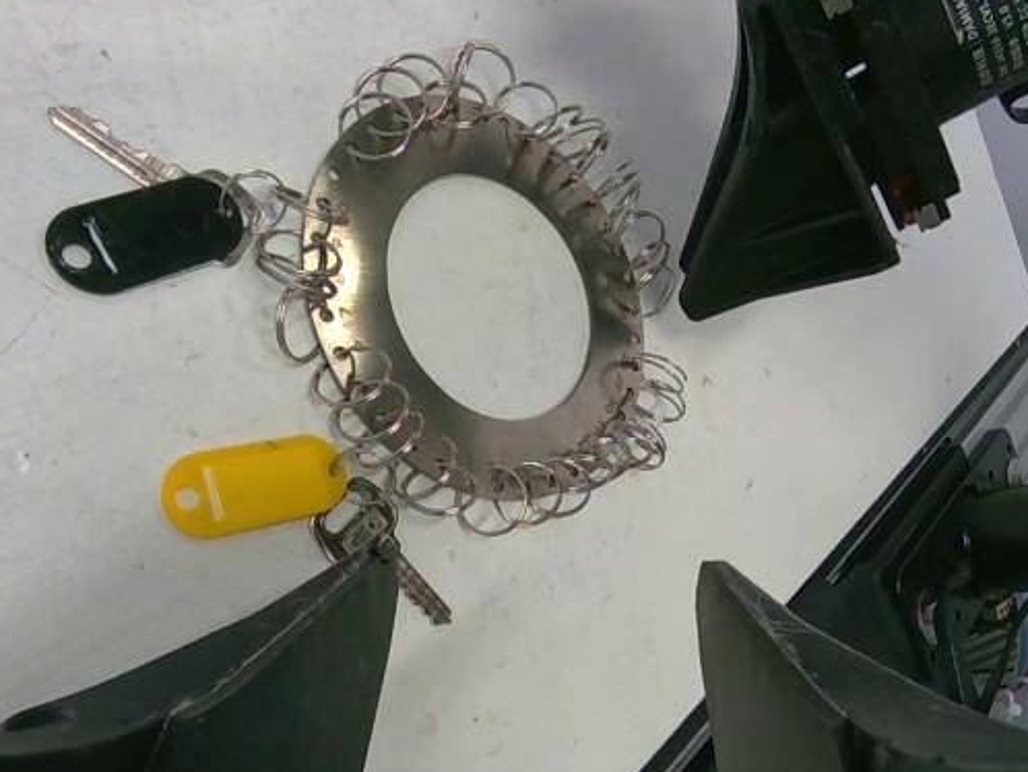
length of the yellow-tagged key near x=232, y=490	1.9 inches.
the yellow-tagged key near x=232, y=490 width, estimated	0.8 inches.
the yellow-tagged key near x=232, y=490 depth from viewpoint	8.0 inches.
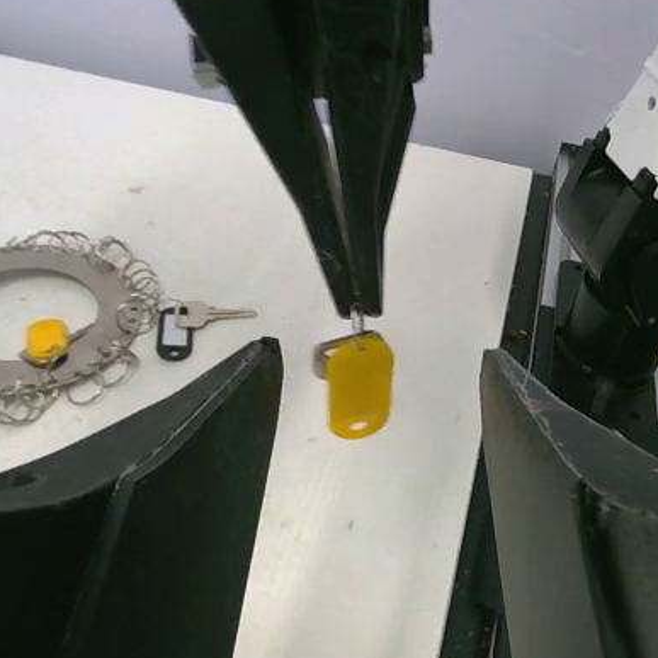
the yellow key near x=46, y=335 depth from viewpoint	16.0 inches.
